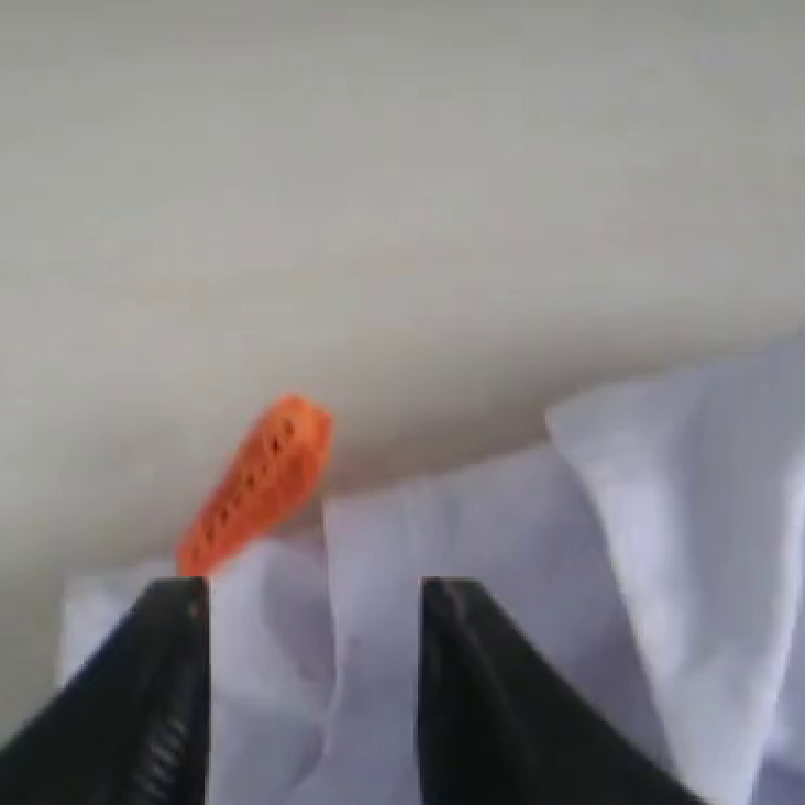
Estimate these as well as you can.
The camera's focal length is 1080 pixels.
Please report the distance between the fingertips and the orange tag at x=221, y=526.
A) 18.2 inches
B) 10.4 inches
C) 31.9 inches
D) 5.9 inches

D

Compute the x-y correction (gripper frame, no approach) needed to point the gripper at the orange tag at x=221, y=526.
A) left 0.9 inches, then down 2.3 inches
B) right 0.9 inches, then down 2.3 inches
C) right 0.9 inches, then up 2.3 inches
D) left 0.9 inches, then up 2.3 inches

A

